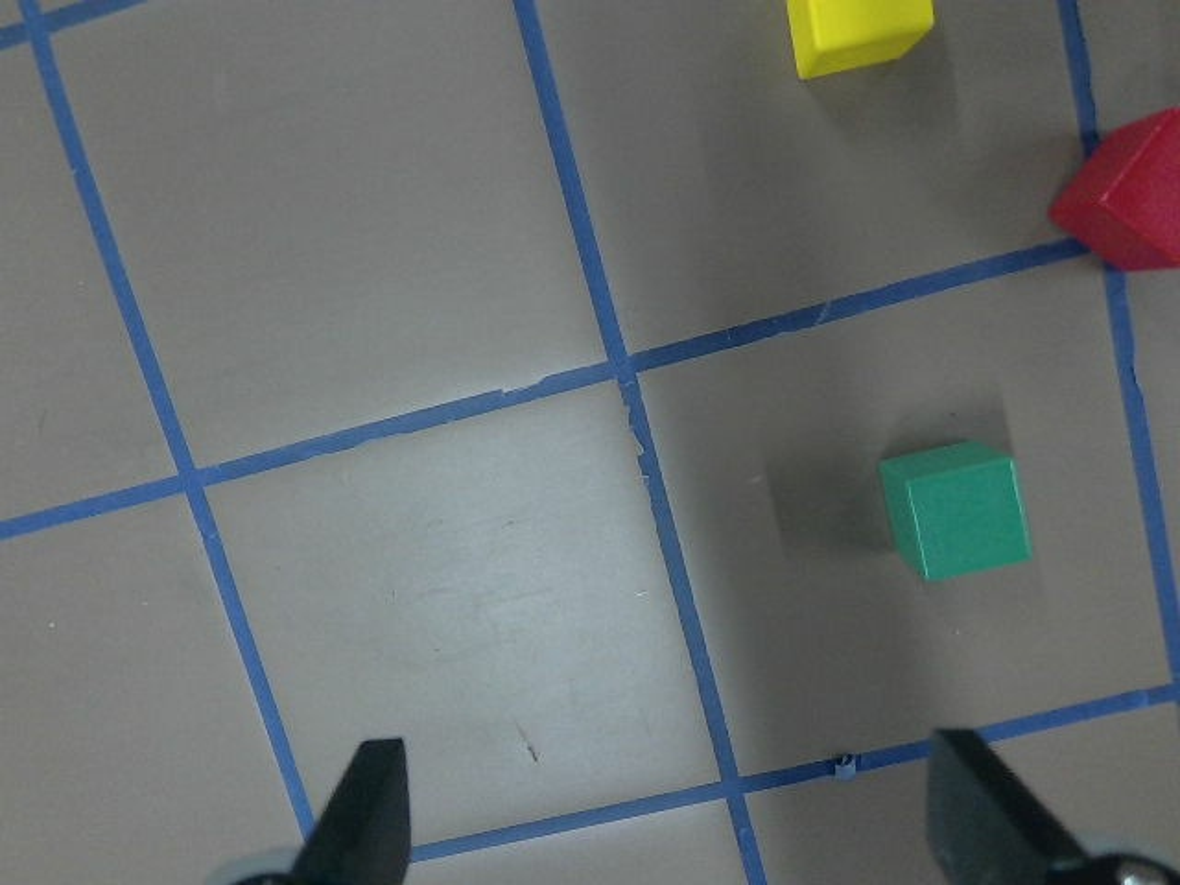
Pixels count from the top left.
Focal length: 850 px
To place the yellow block at (837, 35) at the red block at (1120, 207), would a person move it down or up in the picture?
A) down B) up
A)
left or right: which way does the yellow block at (837, 35) go to reach the red block at (1120, 207)?
A) right B) left
A)
To get the red block at (1120, 207) onto the green block at (952, 496), is the required image direction down or up?
A) down B) up
A)
For grasp planning: is the width of the green block at (952, 496) more than 0.025 m?
A) No B) Yes
B)
Horizontal centring check: should the green block at (952, 496) move left or right, with the camera held still?
A) left B) right
A)
